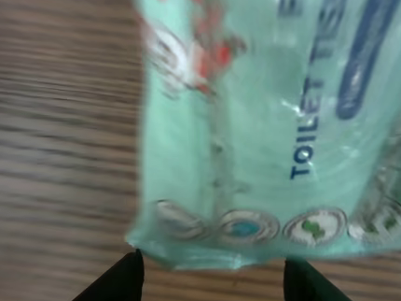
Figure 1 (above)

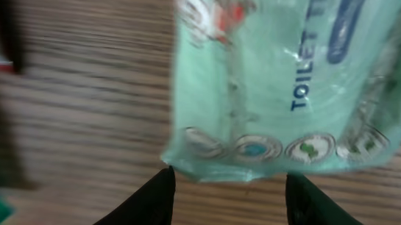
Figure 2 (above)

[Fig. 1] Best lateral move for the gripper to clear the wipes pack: left.
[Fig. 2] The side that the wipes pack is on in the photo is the right.
